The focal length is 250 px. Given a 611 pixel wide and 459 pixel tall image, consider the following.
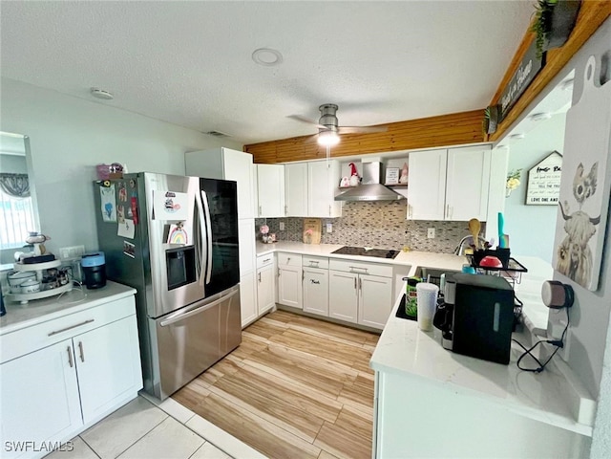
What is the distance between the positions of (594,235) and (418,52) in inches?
50.6

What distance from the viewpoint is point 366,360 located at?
238 centimetres

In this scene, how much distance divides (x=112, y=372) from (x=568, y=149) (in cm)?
278

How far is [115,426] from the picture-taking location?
66.6 inches

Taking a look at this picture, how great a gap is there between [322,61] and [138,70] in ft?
3.90

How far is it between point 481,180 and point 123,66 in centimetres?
305

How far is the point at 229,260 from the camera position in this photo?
2432 millimetres

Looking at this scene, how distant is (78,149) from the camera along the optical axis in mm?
2049

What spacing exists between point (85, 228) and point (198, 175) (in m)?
1.12

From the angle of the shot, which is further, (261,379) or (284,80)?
(261,379)

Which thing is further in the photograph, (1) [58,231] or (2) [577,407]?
(1) [58,231]

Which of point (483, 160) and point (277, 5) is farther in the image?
point (483, 160)

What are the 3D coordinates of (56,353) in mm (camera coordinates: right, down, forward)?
(-1479, 735, 1479)

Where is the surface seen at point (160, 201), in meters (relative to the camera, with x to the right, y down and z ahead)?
(-1.04, -0.20, 1.79)

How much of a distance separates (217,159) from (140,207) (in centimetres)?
104

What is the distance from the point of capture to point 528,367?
3.05 feet

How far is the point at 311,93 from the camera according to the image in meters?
1.96

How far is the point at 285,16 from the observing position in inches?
45.9

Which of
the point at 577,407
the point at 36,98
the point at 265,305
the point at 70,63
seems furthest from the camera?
the point at 265,305

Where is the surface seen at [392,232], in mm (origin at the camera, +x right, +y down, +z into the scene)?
(1101, 42, 3135)

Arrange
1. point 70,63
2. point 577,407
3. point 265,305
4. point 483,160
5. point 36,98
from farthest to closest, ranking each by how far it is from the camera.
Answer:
point 265,305, point 483,160, point 36,98, point 70,63, point 577,407

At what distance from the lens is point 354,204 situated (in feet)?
11.0

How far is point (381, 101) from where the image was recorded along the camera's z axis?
217 centimetres
